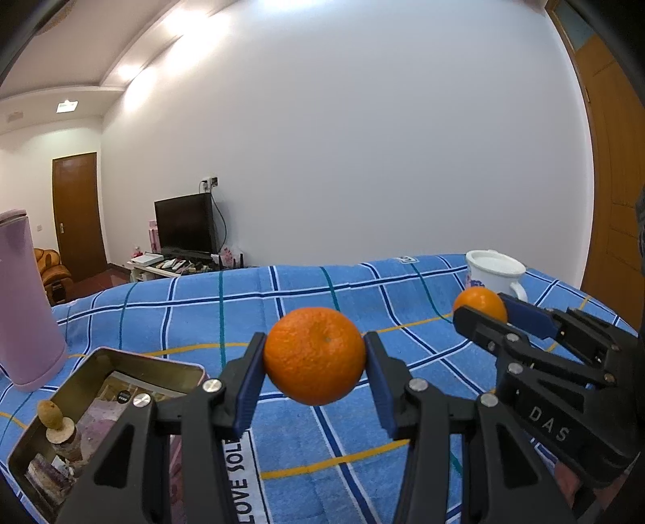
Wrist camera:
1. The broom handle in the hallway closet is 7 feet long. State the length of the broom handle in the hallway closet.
7 feet
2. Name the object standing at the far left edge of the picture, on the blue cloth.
a light purple bottle or tumbler
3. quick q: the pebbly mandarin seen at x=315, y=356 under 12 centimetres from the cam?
yes
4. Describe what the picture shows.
Black robot grippers reach toward two orange fruits on a blue checked cloth, with a white mug, a purple bottle and a tray of small items nearby, and a TV and doors in the room behind.
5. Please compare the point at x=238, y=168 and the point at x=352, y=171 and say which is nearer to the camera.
the point at x=352, y=171
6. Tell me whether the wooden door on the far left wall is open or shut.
shut
